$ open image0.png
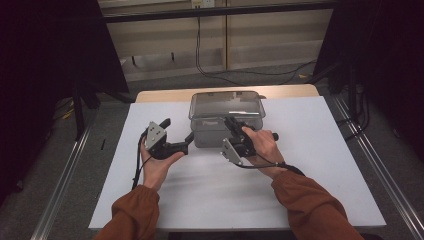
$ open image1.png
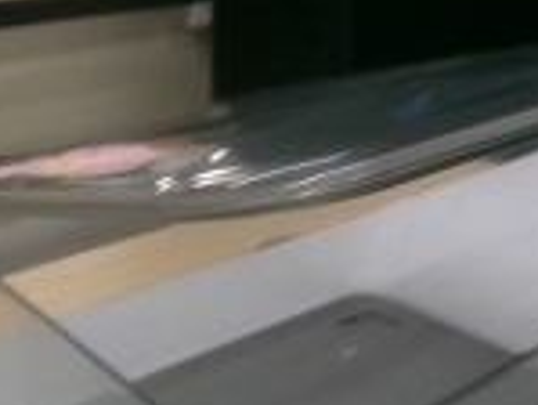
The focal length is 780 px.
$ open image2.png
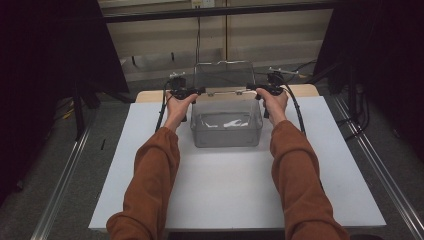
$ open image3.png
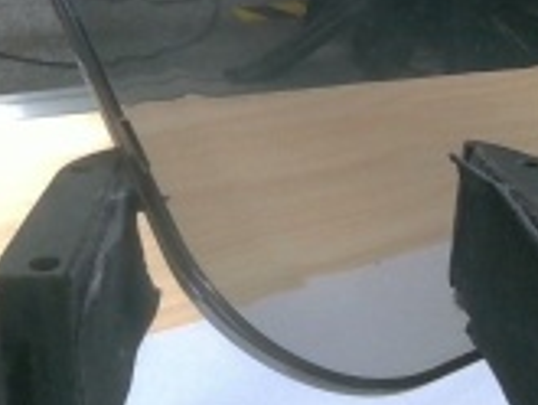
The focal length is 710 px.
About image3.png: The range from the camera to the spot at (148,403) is 173 millimeters.
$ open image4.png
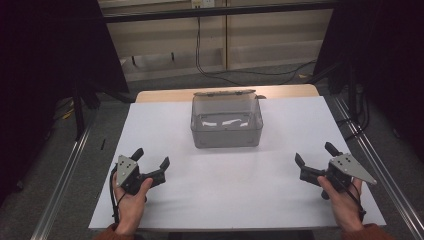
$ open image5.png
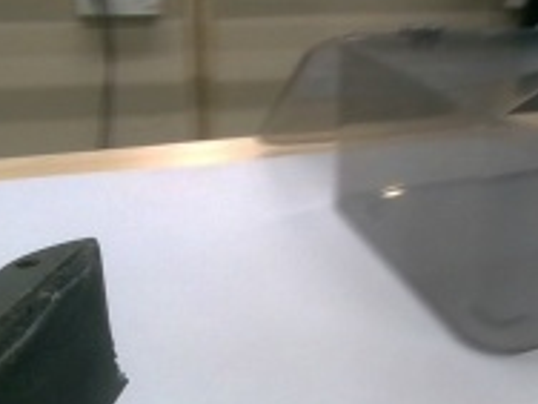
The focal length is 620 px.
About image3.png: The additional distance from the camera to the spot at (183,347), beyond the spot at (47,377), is 117 millimeters.
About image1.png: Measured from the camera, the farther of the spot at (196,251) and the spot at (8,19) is the spot at (8,19).
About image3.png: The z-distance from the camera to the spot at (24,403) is 70 millimeters.
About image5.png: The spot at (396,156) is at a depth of 277 millimeters.
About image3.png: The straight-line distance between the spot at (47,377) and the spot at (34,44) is 1288 millimeters.
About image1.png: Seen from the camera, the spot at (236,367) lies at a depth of 332 millimeters.
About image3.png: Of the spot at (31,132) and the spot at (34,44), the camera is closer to the spot at (31,132).
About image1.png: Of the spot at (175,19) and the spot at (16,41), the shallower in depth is the spot at (16,41).
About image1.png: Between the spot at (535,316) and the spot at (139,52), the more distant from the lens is the spot at (139,52).
